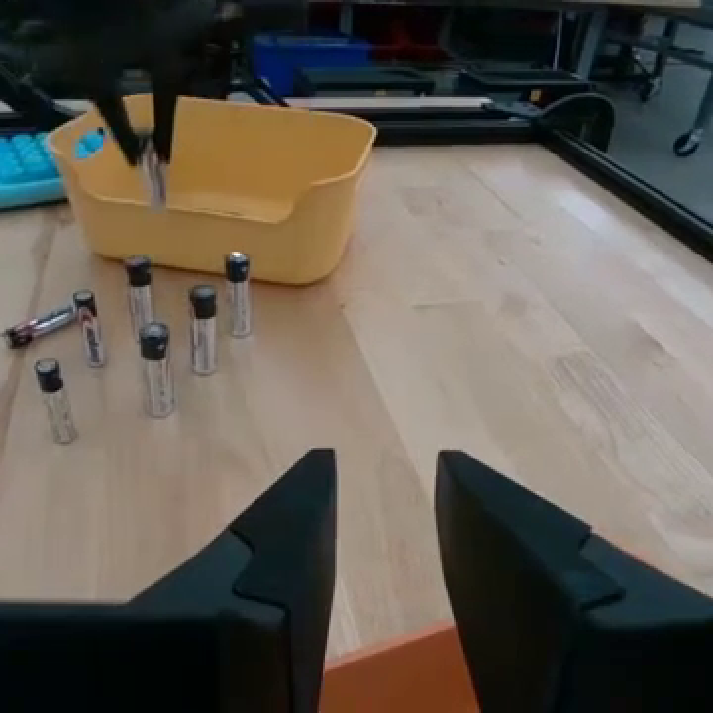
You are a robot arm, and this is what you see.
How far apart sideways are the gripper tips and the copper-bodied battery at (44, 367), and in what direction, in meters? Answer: Left: 0.133 m.
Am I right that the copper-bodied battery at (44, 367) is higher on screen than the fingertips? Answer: Yes.
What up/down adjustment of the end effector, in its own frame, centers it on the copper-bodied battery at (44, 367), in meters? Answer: Down: 0.043 m.
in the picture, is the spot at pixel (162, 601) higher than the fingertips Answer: No.
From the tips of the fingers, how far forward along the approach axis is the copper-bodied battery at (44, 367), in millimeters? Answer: 159 mm.
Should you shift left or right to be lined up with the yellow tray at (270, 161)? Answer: Left.
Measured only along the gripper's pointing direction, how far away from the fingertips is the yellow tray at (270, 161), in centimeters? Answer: 44.2 cm.
